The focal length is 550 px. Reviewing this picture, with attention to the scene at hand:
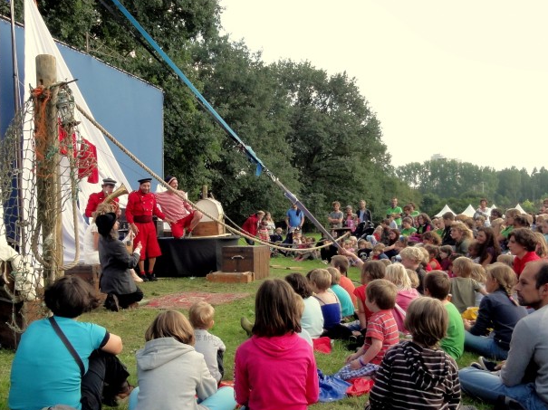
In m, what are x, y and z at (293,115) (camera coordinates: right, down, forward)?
(1.33, -6.25, 38.51)

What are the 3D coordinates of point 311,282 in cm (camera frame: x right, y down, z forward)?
(40, 83, 586)

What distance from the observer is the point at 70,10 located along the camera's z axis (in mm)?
13604

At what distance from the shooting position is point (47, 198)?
4.25m

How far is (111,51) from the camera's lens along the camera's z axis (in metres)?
17.6

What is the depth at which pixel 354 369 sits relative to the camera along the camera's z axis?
14.1ft

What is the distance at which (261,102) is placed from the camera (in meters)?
30.5

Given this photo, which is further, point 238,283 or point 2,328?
point 238,283

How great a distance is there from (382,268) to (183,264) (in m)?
6.21

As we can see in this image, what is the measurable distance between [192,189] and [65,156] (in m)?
18.0

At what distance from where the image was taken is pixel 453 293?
6.00 m

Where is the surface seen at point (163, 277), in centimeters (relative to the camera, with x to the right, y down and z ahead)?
(-215, 141, 1074)

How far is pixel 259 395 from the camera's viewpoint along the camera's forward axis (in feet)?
10.1

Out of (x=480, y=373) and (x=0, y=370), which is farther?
(x=0, y=370)

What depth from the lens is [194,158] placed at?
21.9 metres

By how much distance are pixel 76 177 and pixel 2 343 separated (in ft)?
6.58

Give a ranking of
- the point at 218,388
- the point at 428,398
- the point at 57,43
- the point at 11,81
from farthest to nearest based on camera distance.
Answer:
the point at 57,43 > the point at 11,81 > the point at 218,388 > the point at 428,398

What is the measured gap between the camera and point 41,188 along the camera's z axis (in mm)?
4253

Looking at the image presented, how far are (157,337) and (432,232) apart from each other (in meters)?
7.58

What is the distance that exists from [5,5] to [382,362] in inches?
478

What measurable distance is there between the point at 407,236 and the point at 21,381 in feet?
29.2

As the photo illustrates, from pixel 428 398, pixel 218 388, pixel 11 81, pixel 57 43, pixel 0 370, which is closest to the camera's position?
pixel 428 398
